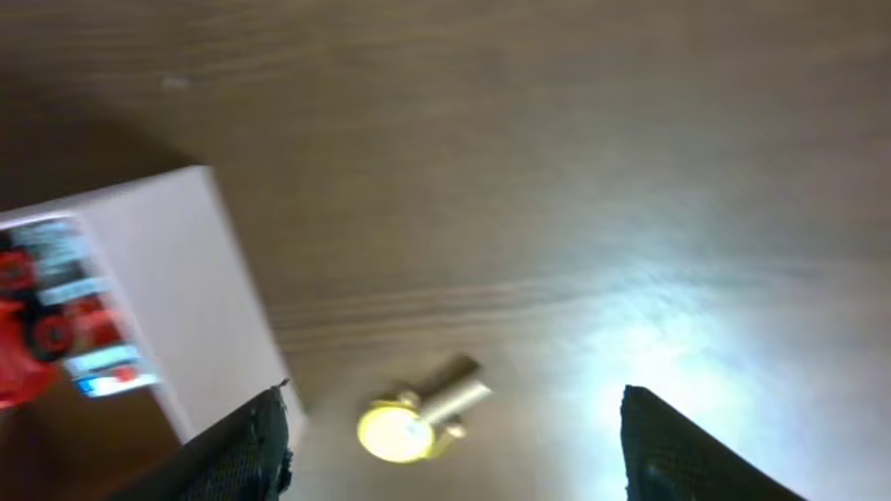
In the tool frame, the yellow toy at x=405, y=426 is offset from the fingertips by 0.03 m left, 0.17 m down and 0.16 m forward.
